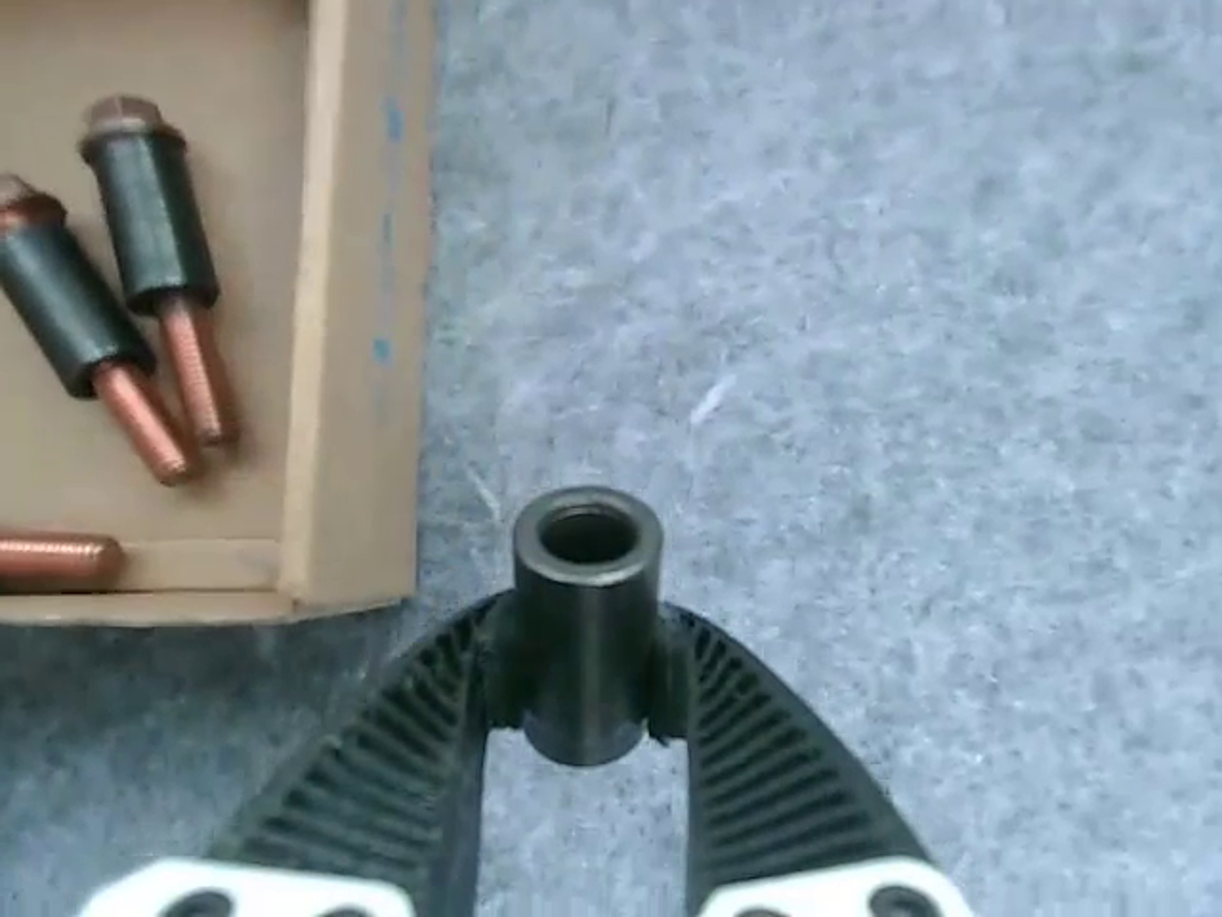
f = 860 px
The answer for where the copper bolt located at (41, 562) is vertically in the image relative to the bare copper shaft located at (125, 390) is down.
The copper bolt sits, compared with the cardboard box located at (252, 94), to the left in the photo.
The position of the cardboard box located at (252, 94), relative to the bare copper shaft located at (125, 390) in the camera's left/right, up/down and forward/back directions, is 1.8 cm right, 6.9 cm up and 2.0 cm forward.
